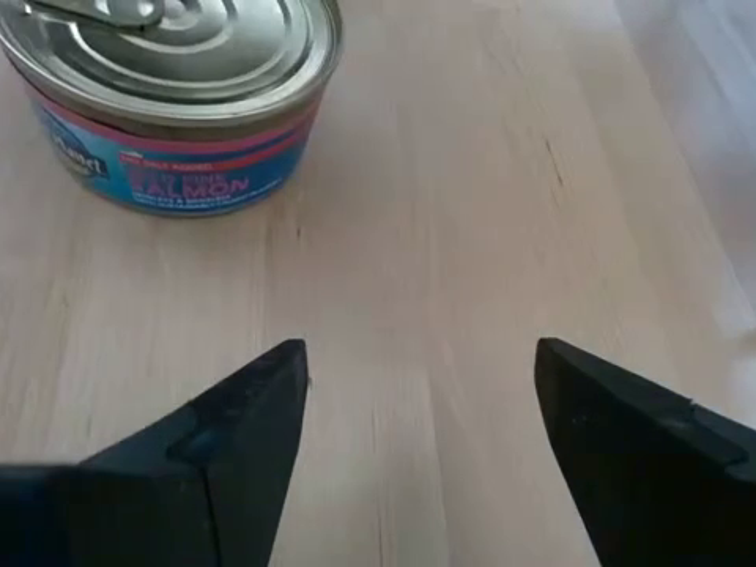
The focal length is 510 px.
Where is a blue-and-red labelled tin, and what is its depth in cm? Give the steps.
Location: (163, 175)
Edges: (56, 148), (298, 160)
Apparent span = √((298 − 56)² + (160 − 148)²) = 242 px
True span ≈ 6.5 cm
Depth = focal length × true span / apparent span = 510 × 6.5 / 242 = 13.7 cm
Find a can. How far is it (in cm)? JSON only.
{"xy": [177, 84], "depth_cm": 12.1}
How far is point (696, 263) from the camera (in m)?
0.20
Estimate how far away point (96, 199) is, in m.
0.15
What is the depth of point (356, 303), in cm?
15.4
